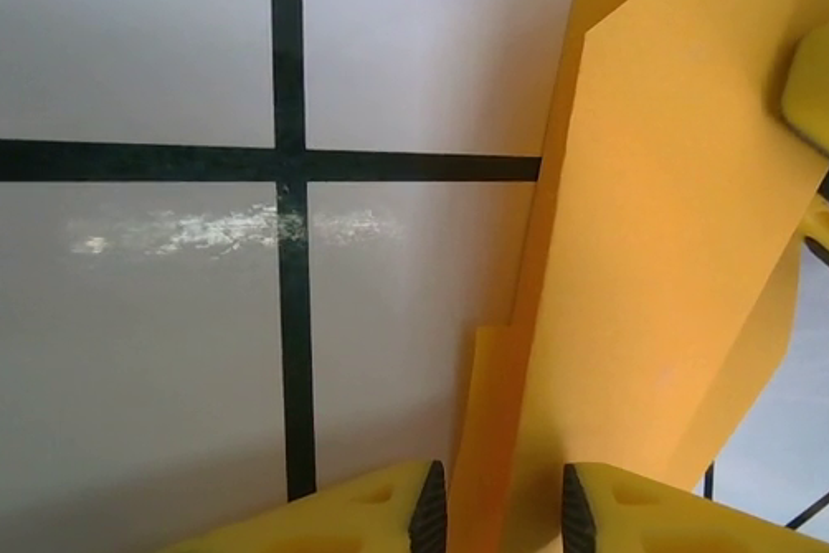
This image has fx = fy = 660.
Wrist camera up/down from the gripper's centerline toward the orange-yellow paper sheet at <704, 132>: Up.
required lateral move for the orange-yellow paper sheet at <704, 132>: Right.
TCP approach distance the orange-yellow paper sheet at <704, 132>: 1.2 inches.
